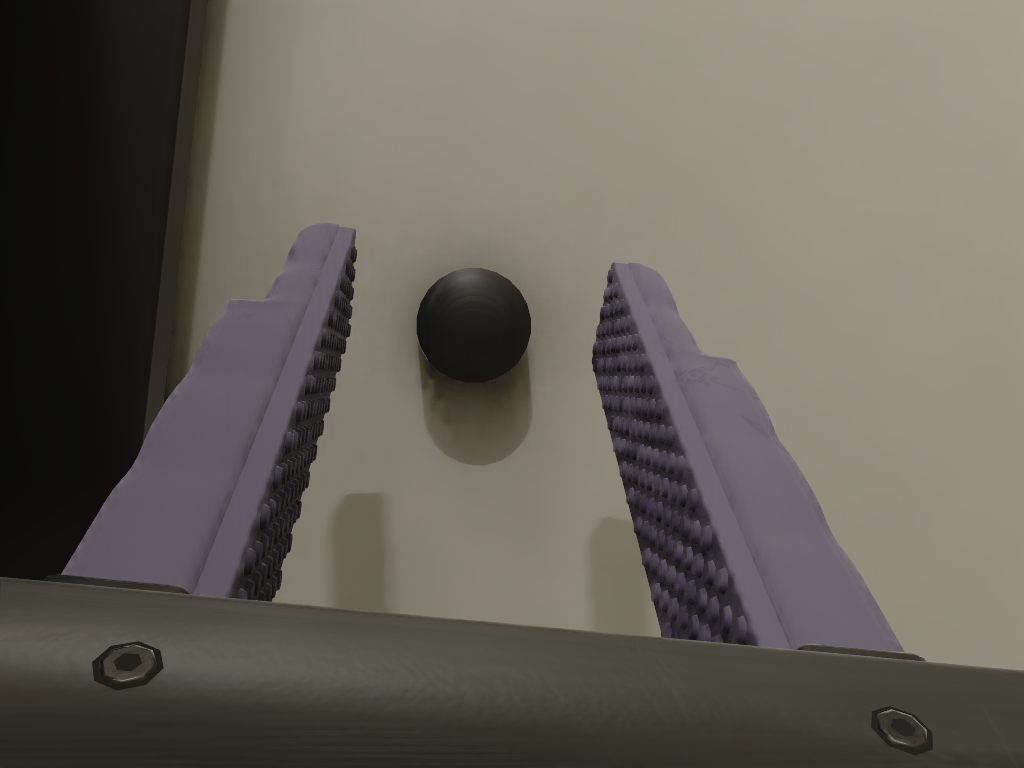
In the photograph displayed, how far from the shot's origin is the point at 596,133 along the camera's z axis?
243 mm

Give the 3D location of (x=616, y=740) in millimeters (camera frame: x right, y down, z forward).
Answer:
(8, 26, 70)

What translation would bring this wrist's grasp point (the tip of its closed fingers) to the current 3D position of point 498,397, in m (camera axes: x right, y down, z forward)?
(0.004, 0.022, 0.036)

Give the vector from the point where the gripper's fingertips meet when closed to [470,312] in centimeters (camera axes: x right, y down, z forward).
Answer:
(-0.2, 0.2, 1.7)

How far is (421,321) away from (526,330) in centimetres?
2.5

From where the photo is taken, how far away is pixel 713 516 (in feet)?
0.40

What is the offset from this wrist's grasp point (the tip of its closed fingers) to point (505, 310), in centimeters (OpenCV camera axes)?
(0.6, 0.1, 1.8)

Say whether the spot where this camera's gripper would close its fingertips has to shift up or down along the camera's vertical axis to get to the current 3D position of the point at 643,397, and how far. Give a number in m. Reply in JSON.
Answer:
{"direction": "down", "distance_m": 0.021}

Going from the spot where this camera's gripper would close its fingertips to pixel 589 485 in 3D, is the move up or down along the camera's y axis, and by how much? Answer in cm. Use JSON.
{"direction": "down", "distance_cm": 4.4}

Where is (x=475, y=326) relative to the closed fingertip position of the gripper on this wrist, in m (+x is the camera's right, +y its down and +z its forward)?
(-0.001, 0.005, 0.018)

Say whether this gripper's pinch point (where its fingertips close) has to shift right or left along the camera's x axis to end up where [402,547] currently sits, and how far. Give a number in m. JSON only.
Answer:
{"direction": "left", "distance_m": 0.020}

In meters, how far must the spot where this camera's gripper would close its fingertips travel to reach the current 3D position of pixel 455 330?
0.02

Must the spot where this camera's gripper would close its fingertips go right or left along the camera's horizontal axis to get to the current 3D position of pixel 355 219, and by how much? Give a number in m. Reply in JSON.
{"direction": "left", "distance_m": 0.031}

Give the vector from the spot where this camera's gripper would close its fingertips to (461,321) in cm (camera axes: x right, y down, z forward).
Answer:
(-0.4, 0.4, 1.7)

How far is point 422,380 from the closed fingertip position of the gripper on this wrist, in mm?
41

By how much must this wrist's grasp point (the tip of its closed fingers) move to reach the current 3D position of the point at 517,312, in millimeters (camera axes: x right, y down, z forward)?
(8, 2, 19)

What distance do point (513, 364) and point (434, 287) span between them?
0.03 metres

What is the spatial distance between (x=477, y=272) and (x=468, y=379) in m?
0.03

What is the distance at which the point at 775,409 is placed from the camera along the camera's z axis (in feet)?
0.82

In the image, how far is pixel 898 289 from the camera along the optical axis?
0.25m
